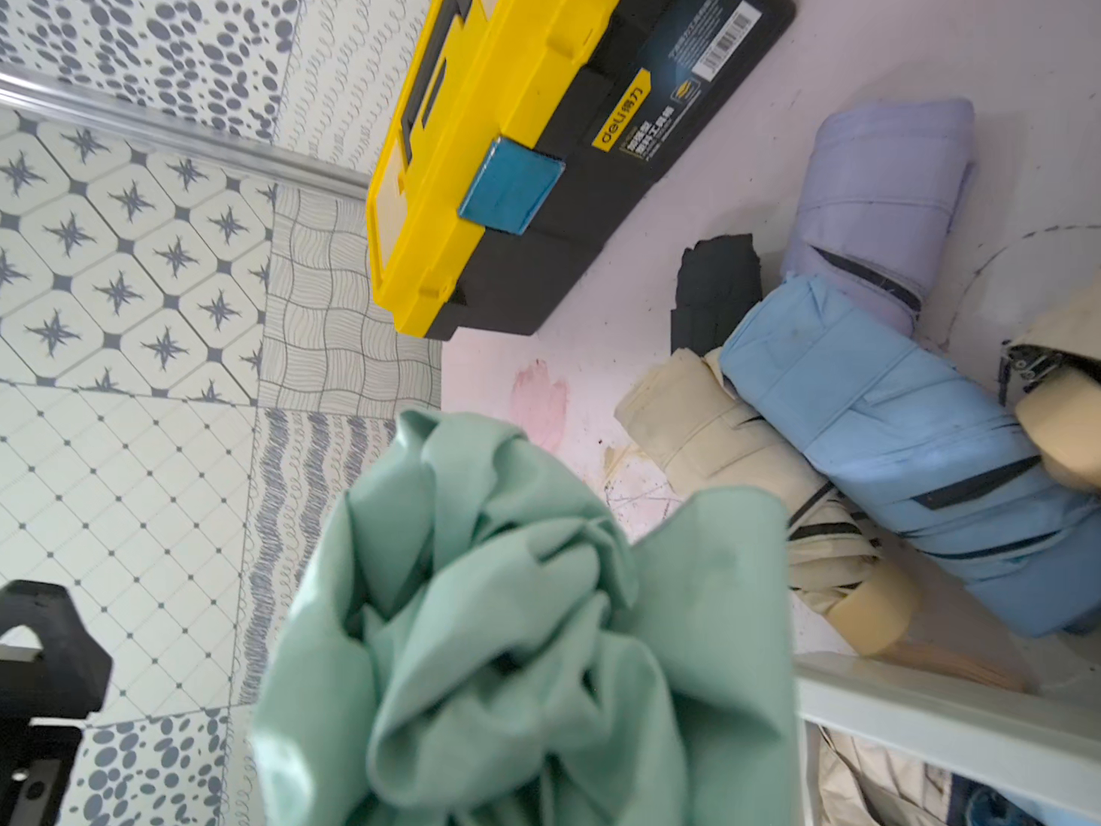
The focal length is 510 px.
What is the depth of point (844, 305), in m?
0.23
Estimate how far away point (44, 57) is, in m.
0.57
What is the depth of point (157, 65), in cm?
58.7
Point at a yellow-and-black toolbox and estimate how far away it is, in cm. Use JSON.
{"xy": [574, 67], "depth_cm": 30.1}
